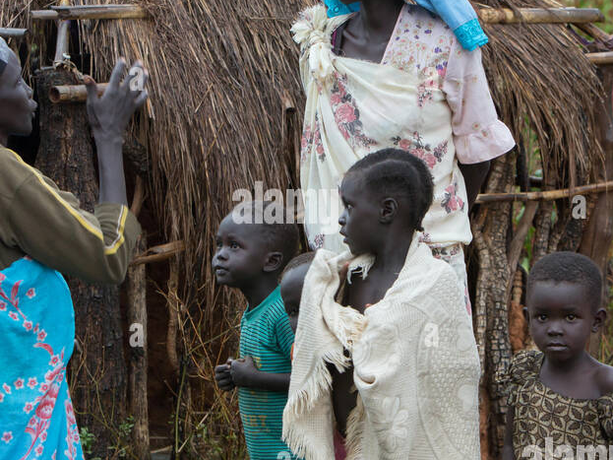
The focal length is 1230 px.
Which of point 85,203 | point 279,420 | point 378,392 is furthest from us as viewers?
point 85,203

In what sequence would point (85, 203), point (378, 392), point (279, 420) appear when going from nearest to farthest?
point (378, 392)
point (279, 420)
point (85, 203)

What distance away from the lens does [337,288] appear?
317 cm

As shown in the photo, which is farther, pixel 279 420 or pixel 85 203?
pixel 85 203

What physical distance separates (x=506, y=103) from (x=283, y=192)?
96cm

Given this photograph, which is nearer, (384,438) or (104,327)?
(384,438)

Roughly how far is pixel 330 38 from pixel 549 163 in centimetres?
166

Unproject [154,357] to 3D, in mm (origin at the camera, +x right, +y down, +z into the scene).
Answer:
(-634, 531, 5117)

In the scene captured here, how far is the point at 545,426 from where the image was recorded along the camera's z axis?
314 centimetres

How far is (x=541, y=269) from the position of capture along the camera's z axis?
3.20 m

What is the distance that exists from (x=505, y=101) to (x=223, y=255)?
1703 millimetres

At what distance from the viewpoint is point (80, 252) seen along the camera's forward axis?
3.00 metres

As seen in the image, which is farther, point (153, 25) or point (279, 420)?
point (153, 25)

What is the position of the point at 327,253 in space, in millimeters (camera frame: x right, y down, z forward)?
(53, 61, 3184)

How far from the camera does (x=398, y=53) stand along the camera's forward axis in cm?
345

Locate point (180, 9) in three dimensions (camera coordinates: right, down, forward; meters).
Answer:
(-0.47, -0.82, 4.57)

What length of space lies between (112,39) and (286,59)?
699 millimetres

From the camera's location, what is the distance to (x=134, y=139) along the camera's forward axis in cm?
448

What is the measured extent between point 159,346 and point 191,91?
3.88 feet

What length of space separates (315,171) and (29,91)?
88 cm

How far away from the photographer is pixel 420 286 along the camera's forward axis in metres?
3.05

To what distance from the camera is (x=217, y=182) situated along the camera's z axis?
14.7 feet

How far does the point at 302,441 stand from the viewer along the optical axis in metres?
3.17
